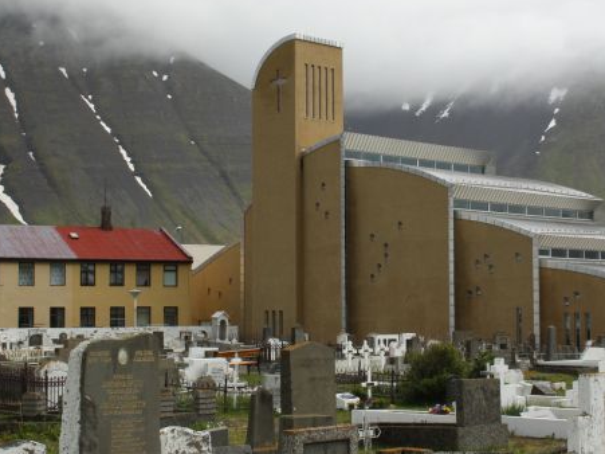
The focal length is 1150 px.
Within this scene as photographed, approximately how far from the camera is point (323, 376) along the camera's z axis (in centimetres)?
1995

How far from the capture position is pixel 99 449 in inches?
471

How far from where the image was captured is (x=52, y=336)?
53.6 m

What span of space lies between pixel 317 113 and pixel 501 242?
49.0ft

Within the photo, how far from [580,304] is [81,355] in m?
43.2

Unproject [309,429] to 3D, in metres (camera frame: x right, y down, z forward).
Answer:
(0.09, 2.58, 14.77)

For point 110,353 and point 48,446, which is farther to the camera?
point 48,446

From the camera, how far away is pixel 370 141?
208 feet

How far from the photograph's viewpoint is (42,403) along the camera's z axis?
27.4m

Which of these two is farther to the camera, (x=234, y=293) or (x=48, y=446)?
(x=234, y=293)

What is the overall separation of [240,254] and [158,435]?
6122 centimetres

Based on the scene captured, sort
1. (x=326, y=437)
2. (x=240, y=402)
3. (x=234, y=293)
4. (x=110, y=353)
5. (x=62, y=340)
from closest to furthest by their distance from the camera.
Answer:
(x=110, y=353)
(x=326, y=437)
(x=240, y=402)
(x=62, y=340)
(x=234, y=293)

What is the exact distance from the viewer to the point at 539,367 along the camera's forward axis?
1629 inches

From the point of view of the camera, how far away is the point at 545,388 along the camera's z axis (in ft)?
99.5

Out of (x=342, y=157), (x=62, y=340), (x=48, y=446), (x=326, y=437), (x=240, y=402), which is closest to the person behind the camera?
(x=326, y=437)

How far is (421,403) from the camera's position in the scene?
29.8 metres

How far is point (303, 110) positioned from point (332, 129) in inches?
84.7

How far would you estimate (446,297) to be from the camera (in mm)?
56376

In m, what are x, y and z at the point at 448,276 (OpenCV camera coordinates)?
(7.14, 2.39, 56.33)

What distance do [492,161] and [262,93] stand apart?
613 inches

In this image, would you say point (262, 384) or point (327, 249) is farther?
point (327, 249)

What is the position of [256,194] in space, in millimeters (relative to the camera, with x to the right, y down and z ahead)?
(-2683, -1936, 67953)

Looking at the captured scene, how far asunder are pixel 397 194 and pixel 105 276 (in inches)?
662
